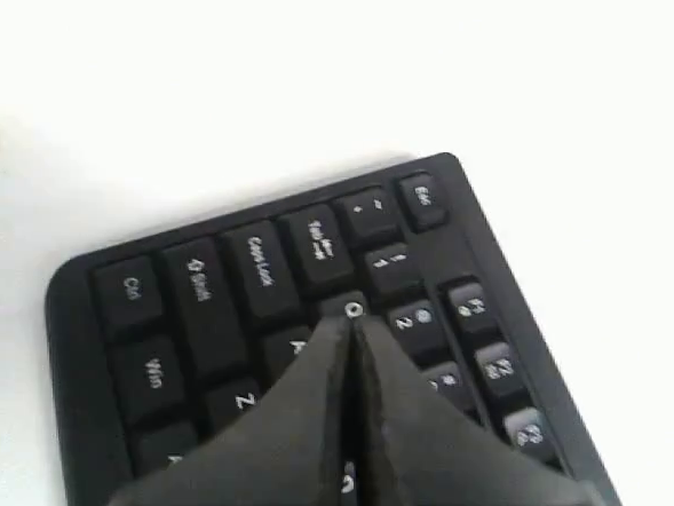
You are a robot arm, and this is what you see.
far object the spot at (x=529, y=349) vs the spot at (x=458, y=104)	the spot at (x=458, y=104)
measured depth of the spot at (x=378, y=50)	223mm
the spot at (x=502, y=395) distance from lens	166mm
